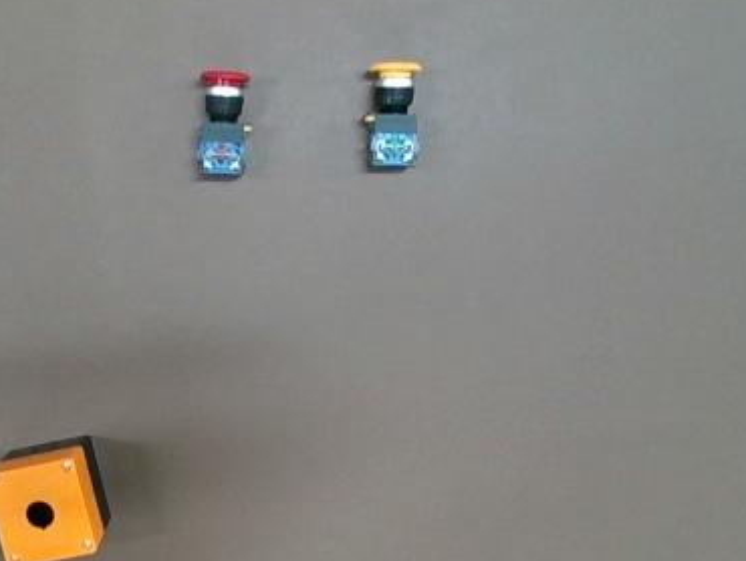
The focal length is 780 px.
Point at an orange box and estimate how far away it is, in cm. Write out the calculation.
Pixel: (45, 491)
Edges: (33, 447), (61, 557)
Apparent size = √((61 - 33)² + (557 - 447)²) = 114 px
Physical size ≈ 8.7 cm
Distance from the camera = focal length · physical size / apparent size = 780 · 8.7 / 114 = 59.5 cm
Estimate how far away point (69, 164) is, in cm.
61.8
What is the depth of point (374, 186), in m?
0.62
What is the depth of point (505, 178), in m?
0.62
